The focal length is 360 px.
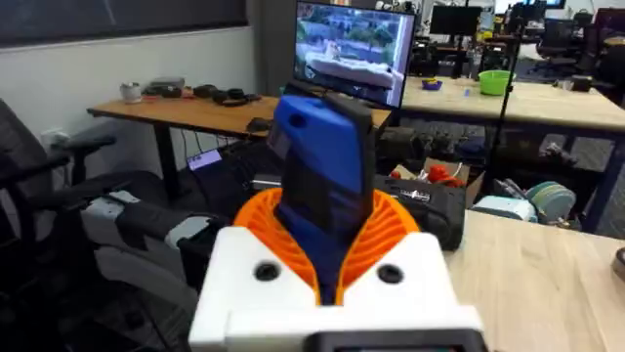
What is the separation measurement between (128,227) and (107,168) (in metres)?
2.228

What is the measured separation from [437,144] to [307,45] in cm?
158.1

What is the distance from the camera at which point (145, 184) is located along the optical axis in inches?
72.46

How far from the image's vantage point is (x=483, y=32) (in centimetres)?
485.6

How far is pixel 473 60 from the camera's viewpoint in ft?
16.345

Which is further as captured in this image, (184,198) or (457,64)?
(457,64)

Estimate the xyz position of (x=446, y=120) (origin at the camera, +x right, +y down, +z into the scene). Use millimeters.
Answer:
(731, -282, 2010)

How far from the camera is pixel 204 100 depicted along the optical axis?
214.6 centimetres

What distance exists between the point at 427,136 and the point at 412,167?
44.2 centimetres

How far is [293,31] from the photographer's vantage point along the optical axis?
325.3cm

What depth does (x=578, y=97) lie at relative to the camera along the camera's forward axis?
2.188 metres

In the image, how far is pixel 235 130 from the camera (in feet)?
5.459

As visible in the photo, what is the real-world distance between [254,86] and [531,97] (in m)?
2.416

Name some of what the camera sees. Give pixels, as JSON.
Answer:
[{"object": "screwdriver", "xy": [321, 176]}]

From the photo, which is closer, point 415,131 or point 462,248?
point 462,248

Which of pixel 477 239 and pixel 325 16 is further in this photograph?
pixel 325 16

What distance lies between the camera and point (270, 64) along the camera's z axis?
3514 millimetres

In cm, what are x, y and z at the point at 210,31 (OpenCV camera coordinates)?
(-86.8, -113.5, 291.3)
